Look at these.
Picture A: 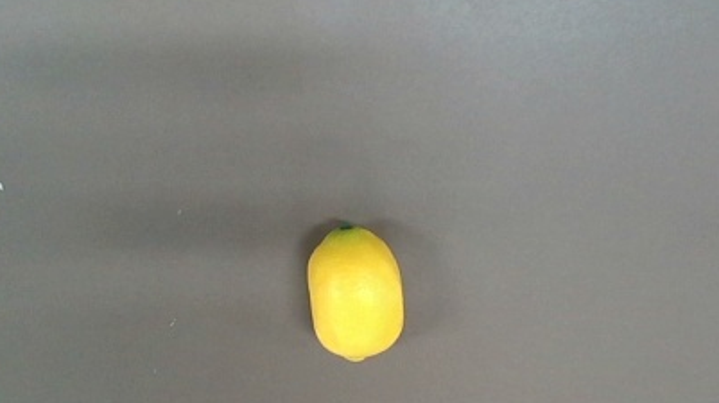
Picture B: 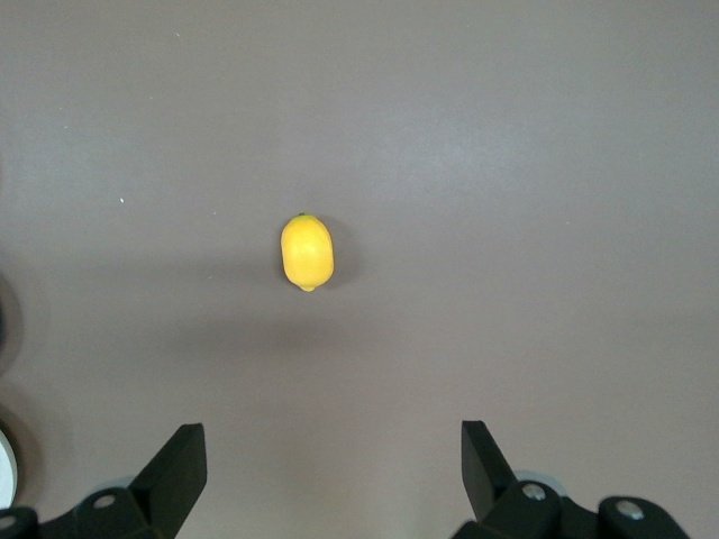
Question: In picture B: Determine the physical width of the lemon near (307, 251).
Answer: Just about 62 mm.

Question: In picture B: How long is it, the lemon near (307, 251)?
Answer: About 92 mm.

